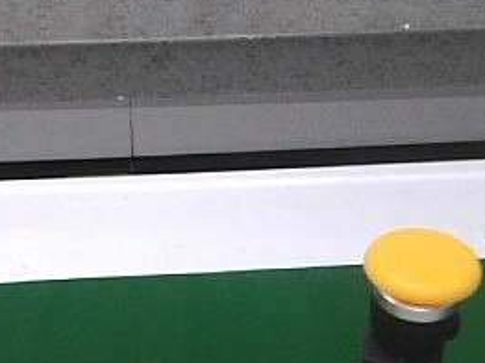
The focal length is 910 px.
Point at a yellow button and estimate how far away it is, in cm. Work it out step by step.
Position in the image: (422, 265)
Endpoints: (365, 267), (480, 267)
Apparent size = 480 - 365 = 115 px
Real size ≈ 3.7 cm
Depth = focal length · real size / apparent size = 910 · 3.7 / 115 = 29.3 cm
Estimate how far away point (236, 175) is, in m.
0.608
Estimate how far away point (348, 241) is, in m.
0.549
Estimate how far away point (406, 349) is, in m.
0.318
